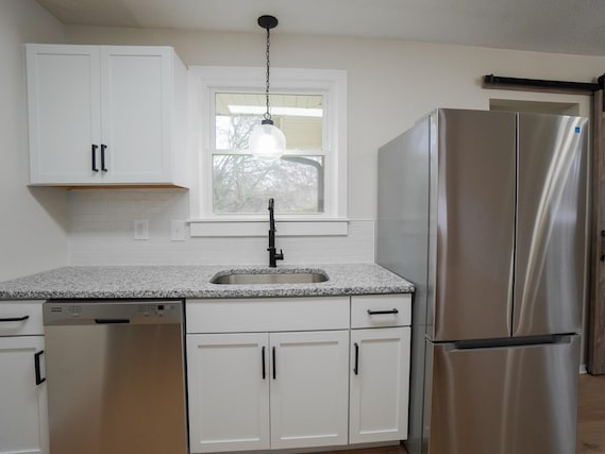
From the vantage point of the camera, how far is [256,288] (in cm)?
136

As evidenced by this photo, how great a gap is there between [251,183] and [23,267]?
1399mm

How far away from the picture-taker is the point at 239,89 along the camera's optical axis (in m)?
1.97

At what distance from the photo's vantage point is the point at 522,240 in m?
1.20

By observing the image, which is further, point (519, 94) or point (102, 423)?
point (519, 94)

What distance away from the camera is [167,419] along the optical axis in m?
1.36

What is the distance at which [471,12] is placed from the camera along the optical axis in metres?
1.65

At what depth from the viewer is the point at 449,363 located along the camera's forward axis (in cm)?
122

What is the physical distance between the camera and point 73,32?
1884 millimetres

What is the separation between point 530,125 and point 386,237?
0.93m

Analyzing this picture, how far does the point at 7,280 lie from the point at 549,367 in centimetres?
281

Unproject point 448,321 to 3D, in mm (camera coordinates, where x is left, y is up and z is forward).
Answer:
(-666, -431, 1204)

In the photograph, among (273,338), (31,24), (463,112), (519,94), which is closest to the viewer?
(463,112)

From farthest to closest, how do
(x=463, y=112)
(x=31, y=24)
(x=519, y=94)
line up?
(x=519, y=94) > (x=31, y=24) > (x=463, y=112)

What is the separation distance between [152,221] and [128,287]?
70 centimetres

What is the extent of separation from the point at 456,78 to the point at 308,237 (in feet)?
5.40

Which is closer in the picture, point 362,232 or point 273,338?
point 273,338

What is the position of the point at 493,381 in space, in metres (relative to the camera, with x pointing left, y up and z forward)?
(-0.90, -0.72, 1.23)

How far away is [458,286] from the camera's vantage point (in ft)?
3.92

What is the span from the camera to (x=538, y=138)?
1.18m

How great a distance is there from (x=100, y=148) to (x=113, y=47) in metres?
0.58

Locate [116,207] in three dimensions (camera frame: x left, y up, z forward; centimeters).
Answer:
(130, 13, 194)

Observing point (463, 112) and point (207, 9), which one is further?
point (207, 9)
